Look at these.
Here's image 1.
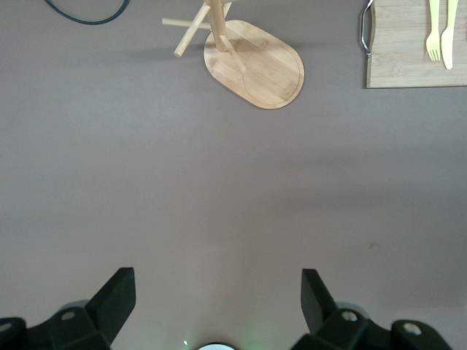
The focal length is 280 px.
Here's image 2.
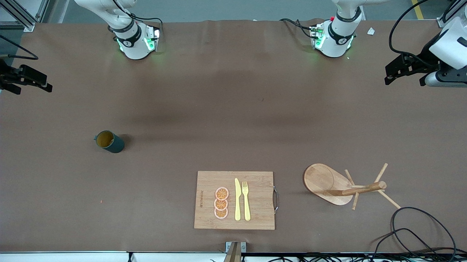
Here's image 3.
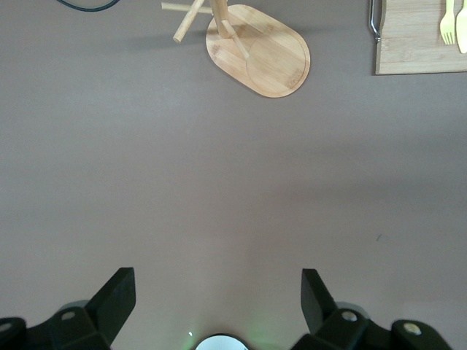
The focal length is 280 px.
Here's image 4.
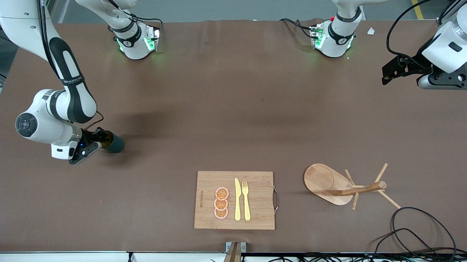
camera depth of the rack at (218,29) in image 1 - 448 mm
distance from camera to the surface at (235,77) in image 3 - 575 mm
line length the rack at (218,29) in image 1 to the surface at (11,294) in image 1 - 774 mm
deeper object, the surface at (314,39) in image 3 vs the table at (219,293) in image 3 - the table at (219,293) in image 3
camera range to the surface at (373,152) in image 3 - 611 mm
